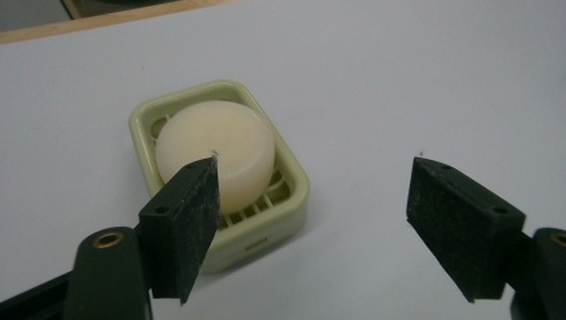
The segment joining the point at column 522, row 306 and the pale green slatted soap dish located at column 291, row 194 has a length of 12 cm.
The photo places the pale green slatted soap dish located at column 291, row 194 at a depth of 17 cm.
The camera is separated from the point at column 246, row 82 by 27 cm.
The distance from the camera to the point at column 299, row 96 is 26 cm.
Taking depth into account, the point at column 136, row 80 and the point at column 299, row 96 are 15 cm apart.
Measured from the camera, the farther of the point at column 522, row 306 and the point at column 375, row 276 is the point at column 375, row 276.
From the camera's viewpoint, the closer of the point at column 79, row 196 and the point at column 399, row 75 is the point at column 79, row 196.
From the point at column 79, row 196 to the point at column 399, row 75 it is 29 cm.
